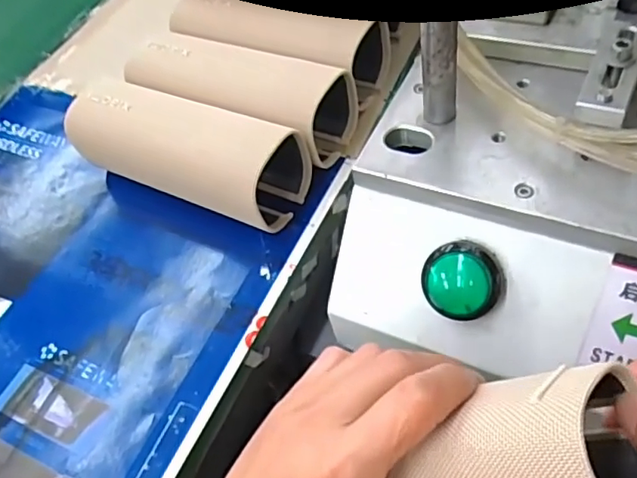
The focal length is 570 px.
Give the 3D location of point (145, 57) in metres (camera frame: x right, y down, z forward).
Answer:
(-0.141, -0.148, 0.462)

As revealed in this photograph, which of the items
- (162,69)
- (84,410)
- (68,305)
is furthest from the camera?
(162,69)

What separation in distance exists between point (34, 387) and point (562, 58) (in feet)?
1.32

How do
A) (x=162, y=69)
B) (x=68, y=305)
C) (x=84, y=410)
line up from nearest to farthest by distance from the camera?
(x=84, y=410)
(x=68, y=305)
(x=162, y=69)

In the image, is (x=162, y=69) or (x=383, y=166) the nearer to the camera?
(x=383, y=166)

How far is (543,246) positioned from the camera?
0.31 m

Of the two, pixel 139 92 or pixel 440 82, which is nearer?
pixel 440 82

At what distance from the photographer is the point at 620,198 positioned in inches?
11.65

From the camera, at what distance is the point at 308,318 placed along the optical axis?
42.9 centimetres

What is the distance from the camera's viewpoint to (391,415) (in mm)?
222

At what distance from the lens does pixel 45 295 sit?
0.42m

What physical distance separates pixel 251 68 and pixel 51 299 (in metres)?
0.23

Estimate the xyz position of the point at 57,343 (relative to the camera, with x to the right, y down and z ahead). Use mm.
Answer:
(-181, 73, 393)

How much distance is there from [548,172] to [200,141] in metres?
0.23

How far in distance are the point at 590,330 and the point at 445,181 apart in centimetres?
11.2

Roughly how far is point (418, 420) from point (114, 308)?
0.874 ft

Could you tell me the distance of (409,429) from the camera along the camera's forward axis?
22.0 cm

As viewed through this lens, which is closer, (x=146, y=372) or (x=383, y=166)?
(x=383, y=166)

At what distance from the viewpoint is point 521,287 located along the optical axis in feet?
1.04

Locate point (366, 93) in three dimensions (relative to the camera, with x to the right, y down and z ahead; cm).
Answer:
(4.0, -12.2, 47.3)

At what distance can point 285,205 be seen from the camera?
41.8 centimetres

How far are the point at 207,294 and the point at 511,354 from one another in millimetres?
215

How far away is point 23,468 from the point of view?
0.34 m
